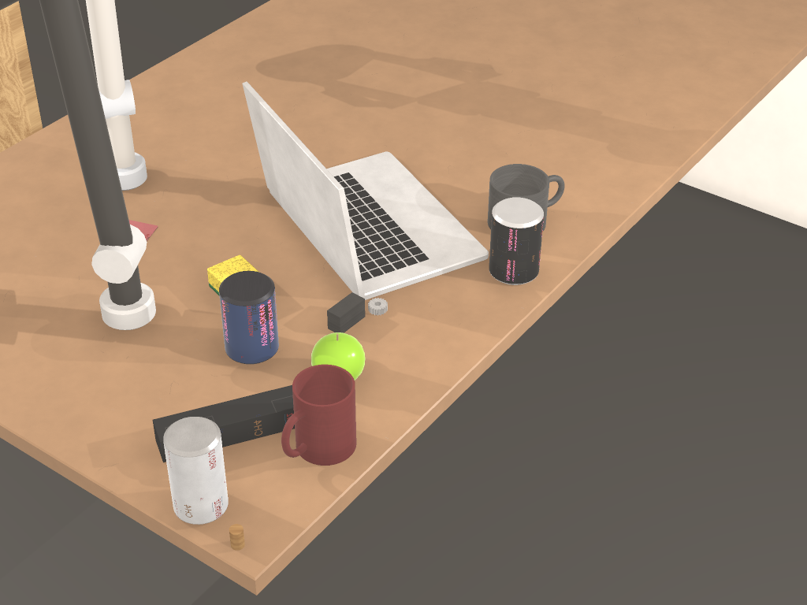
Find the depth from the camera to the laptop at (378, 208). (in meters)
About 2.12 m

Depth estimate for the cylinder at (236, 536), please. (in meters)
About 1.58 m

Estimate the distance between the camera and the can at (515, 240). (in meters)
About 1.93 m

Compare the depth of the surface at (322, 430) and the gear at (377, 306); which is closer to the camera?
The surface at (322, 430)

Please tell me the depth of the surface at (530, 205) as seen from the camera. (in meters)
About 1.95 m

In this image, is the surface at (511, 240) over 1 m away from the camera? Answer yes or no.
Yes

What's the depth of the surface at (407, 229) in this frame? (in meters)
About 2.07 m

